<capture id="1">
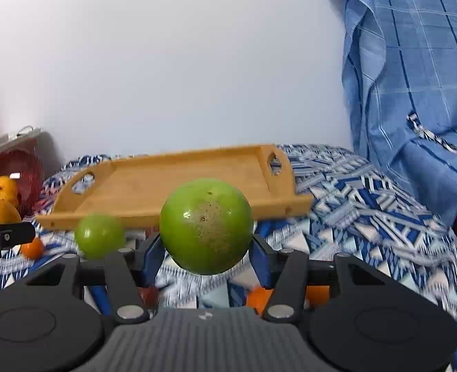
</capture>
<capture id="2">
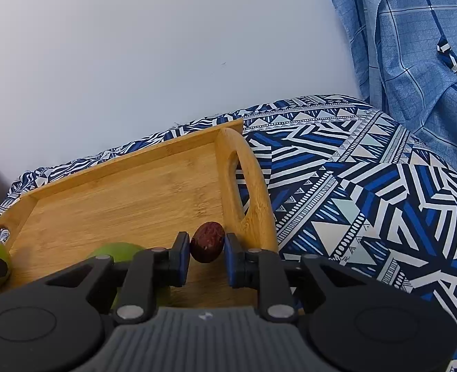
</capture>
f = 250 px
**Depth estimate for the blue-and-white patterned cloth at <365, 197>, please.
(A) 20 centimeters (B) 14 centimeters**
(A) 20 centimeters

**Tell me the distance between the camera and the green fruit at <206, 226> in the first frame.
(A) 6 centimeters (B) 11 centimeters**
(B) 11 centimeters

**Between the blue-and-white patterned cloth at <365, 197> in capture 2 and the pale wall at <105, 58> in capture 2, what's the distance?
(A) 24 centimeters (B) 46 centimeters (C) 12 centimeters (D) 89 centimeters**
(B) 46 centimeters

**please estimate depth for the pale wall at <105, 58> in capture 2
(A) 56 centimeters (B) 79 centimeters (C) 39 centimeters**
(C) 39 centimeters

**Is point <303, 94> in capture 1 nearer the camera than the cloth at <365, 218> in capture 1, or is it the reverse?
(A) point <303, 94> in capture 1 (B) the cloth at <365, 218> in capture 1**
(B) the cloth at <365, 218> in capture 1

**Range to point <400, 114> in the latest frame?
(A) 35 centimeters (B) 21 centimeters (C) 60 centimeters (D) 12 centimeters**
(A) 35 centimeters

